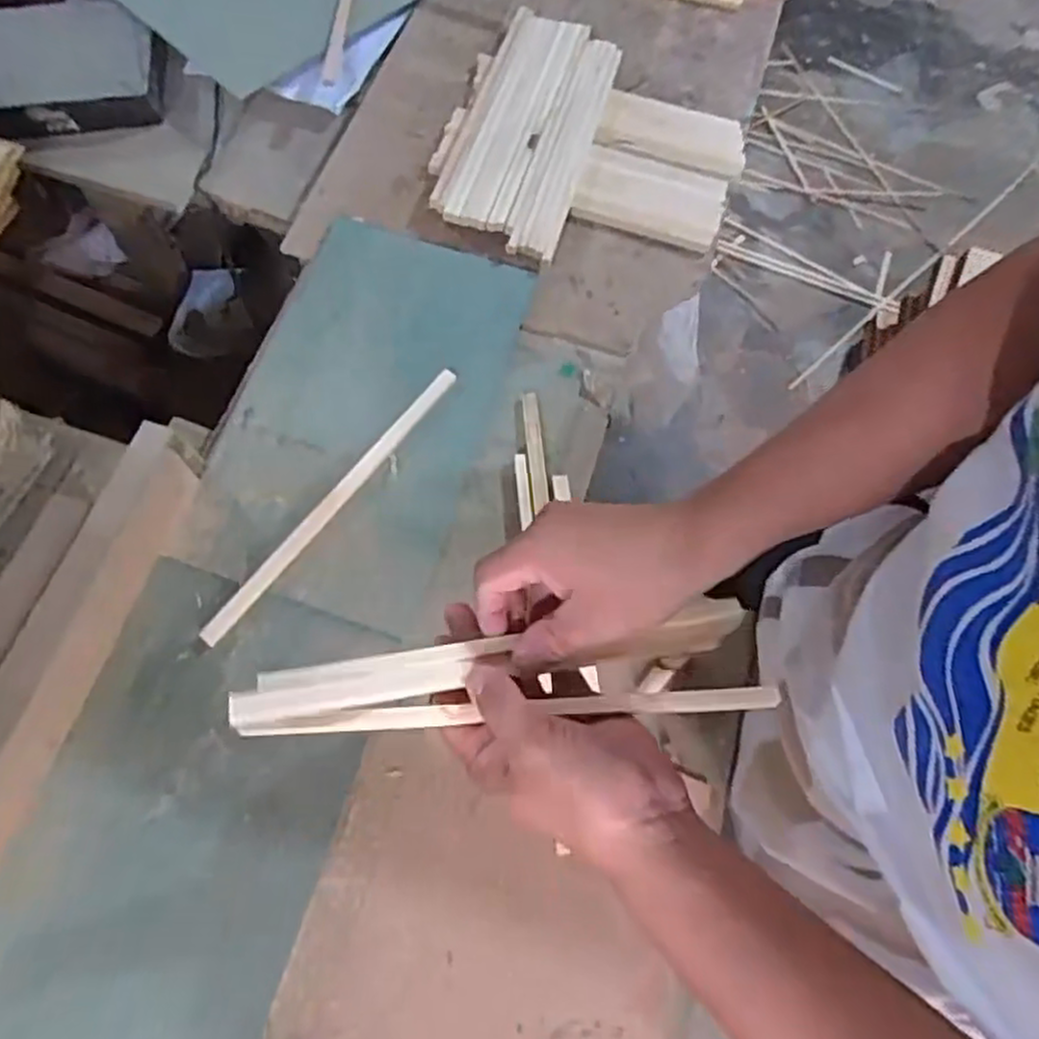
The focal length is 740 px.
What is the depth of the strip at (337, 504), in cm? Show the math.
Opposite edges: (454, 372), (203, 642)
Physical size ≈ 30.6 cm
Apparent size = √((454 − 203)² + (642 − 372)²) = 369 px
Depth = focal length × physical size / apparent size = 740 × 30.6 / 369 = 61.4 cm
